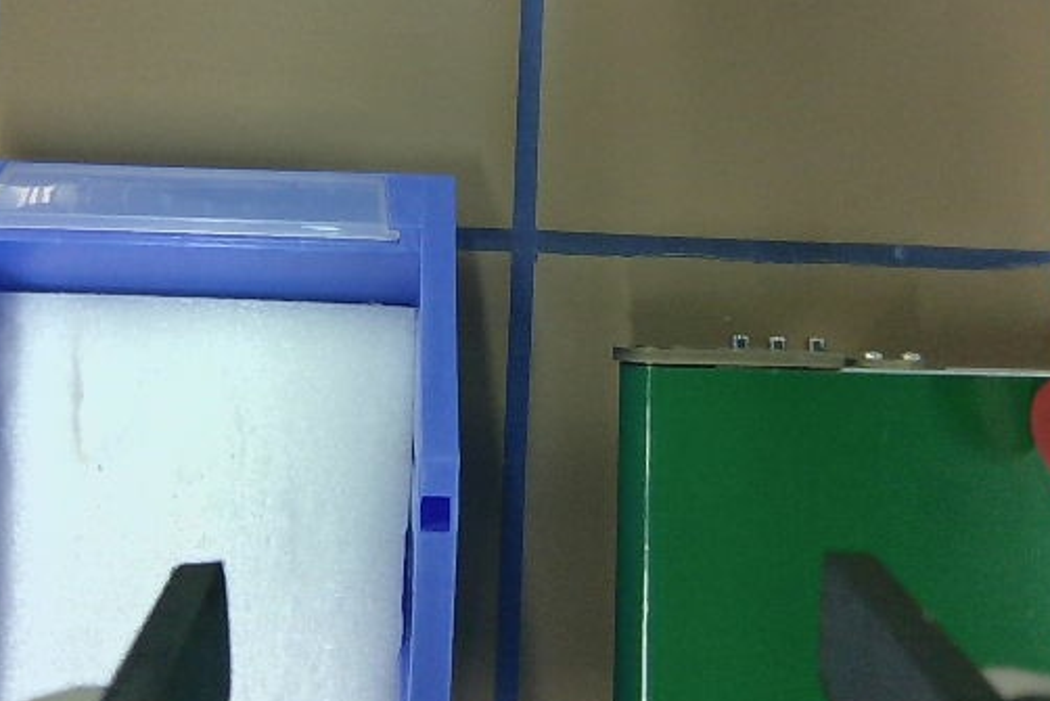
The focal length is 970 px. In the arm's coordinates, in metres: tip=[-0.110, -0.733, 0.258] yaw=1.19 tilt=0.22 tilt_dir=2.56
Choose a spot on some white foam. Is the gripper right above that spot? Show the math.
White foam: pixel (157, 430)
Where the gripper would land: (470, 472)
Offset right in the image ≈ -0.118 m
Offset up in the image ≈ 0.003 m
Image right, in the arm's axes = (cos(yaw), sin(yaw)) = (cos(1.19), sin(1.19)) = (0.372, 0.928)
Image up, in the arm's axes = (-sin(yaw), cos(yaw)) = (-0.928, 0.372)
Move = offset right × image right + offset up × image up = -0.118 × (0.372, 0.928) + 0.003 × (-0.928, 0.372) = (-0.047, -0.108) m
Goal = tip + move = (-0.110, -0.733) + (-0.047, -0.108) = (-0.157, -0.841) m
Length of the move = √((-0.047)² + (-0.108)²) = 0.118 m
Lined up (within 0.02 m)? 0.118 ≥ 0.02, so no
